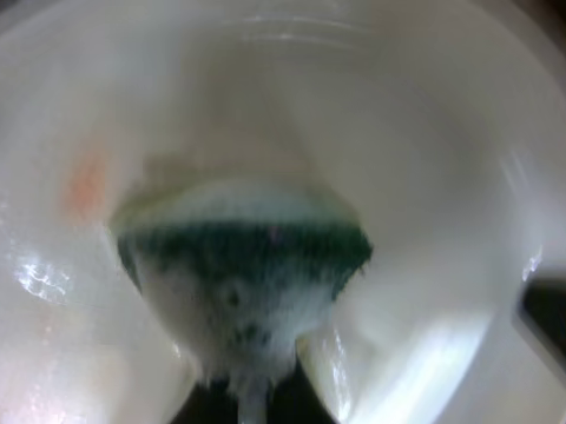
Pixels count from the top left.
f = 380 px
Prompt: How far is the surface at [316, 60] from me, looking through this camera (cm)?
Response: 9.7 cm

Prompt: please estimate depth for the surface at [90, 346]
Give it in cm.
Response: 9.4 cm

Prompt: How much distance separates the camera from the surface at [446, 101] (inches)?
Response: 4.4 in

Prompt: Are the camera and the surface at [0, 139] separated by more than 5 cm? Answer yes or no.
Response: yes

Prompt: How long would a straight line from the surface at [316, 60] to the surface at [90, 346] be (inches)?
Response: 3.6 in

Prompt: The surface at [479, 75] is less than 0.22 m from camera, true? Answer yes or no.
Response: yes

